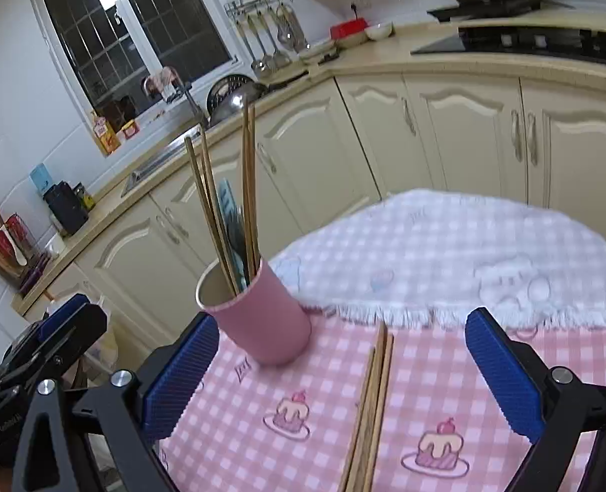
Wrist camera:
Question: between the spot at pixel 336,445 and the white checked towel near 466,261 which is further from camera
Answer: It's the white checked towel near 466,261.

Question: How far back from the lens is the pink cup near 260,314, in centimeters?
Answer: Close to 28.1 centimeters.

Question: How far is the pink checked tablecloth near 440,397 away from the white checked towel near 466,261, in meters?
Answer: Roughly 0.152 meters.

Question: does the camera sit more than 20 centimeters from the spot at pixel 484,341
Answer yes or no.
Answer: No.

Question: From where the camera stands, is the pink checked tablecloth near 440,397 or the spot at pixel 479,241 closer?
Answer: The nearer one is the pink checked tablecloth near 440,397.

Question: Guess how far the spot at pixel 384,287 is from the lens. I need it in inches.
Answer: Roughly 13.2 inches.

